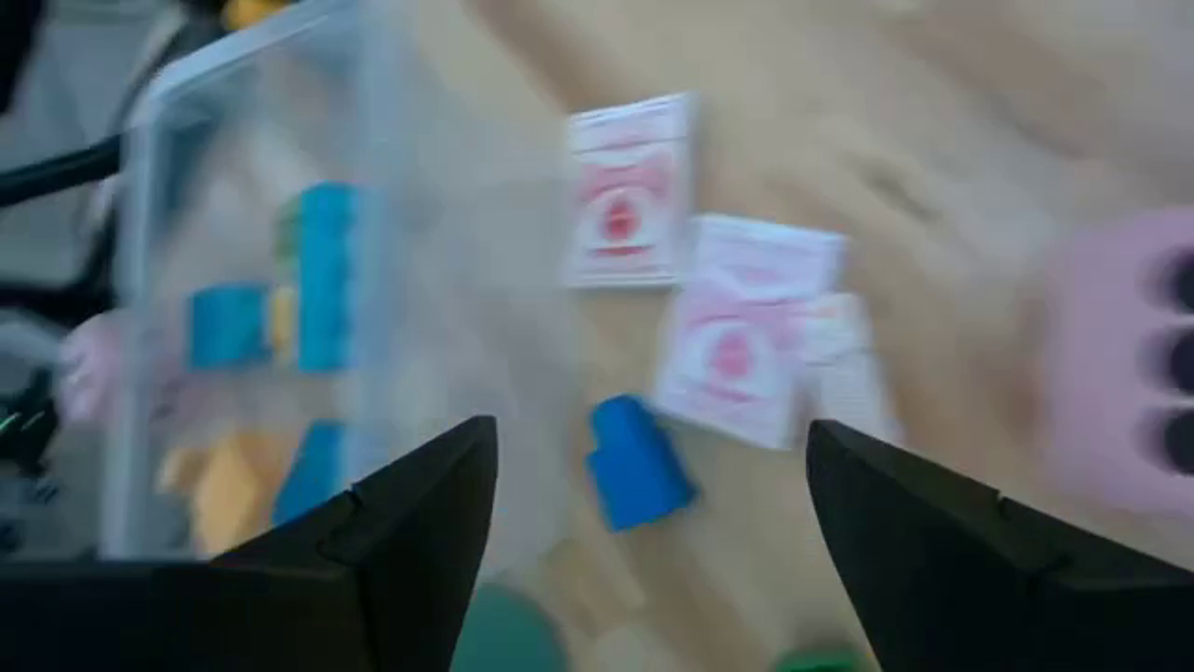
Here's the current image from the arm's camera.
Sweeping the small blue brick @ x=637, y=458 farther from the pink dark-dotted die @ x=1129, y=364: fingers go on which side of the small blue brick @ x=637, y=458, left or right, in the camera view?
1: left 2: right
2: right
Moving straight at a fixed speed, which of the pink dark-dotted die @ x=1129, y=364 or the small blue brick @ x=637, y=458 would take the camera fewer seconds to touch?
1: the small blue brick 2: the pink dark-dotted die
2: the pink dark-dotted die
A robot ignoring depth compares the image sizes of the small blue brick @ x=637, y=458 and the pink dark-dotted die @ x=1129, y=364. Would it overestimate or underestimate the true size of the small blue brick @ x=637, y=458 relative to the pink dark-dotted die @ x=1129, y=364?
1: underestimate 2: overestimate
1: underestimate
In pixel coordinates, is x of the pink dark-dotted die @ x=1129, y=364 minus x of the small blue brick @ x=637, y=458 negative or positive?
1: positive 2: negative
1: positive
